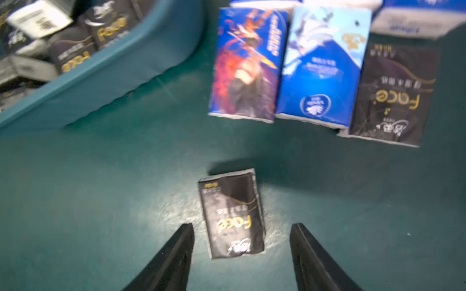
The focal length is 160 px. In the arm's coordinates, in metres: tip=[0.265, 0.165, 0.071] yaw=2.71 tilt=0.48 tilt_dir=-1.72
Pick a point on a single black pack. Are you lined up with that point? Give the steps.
Single black pack: at (233, 214)
Spot straight below the gripper: (241, 209)
Gap right in the picture ≈ -0.007 m
Gap up in the picture ≈ -0.003 m
Picture right, in the arm's axes = (cos(yaw), sin(yaw)) = (cos(2.71), sin(2.71)) = (-0.908, 0.418)
Picture up, in the arm's axes = (-sin(yaw), cos(yaw)) = (-0.418, -0.908)
Move = gap right × picture right + gap up × picture up = -0.007 × (-0.908, 0.418) + (-0.003) × (-0.418, -0.908) = (0.008, 0.000) m
Goal = tip + move = (0.265, 0.165) + (0.008, 0.000) = (0.273, 0.165) m
Length of the move = √(0.008² + 0.000²) = 0.008 m
Lined up (within 0.02 m)? 0.008 < 0.02, so yes
